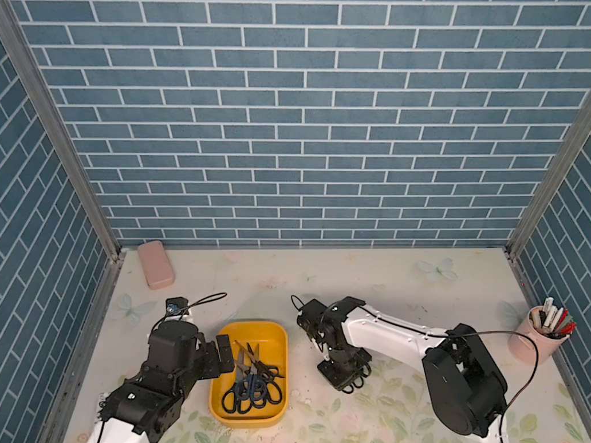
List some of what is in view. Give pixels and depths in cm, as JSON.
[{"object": "pink pencil case", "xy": [157, 266], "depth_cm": 116.9}]
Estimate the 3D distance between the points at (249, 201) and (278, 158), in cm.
15.4
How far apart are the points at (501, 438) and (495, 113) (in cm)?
72.1
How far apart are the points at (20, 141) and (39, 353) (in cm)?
44.7
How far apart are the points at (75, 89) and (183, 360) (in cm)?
68.8
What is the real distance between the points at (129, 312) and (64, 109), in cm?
49.5
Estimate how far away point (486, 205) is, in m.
1.163
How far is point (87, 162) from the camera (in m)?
1.050
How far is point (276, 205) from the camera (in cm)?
116.0
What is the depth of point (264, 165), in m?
1.059
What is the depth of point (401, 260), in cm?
122.3
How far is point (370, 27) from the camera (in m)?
0.814
